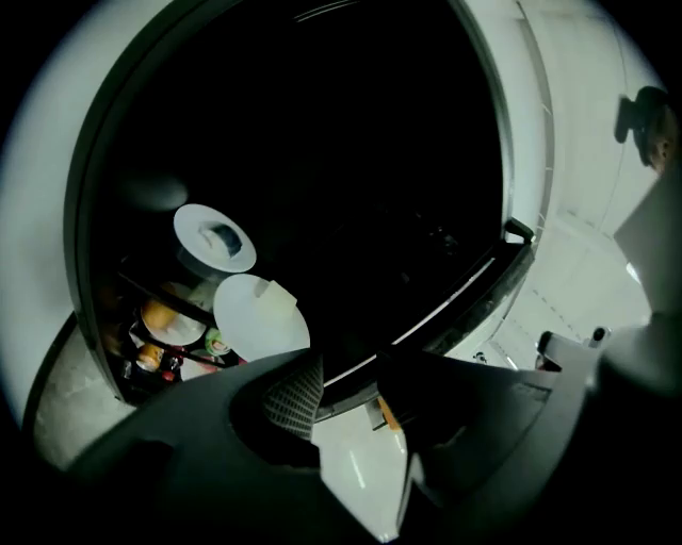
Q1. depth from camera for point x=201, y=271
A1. 18.2 centimetres.

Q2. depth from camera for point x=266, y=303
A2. 23.0 centimetres.

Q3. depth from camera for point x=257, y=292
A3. 22.6 centimetres.

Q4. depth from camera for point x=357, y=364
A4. 24.5 centimetres.

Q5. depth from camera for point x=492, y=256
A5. 17.8 centimetres.

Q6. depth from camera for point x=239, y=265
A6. 23.0 centimetres.

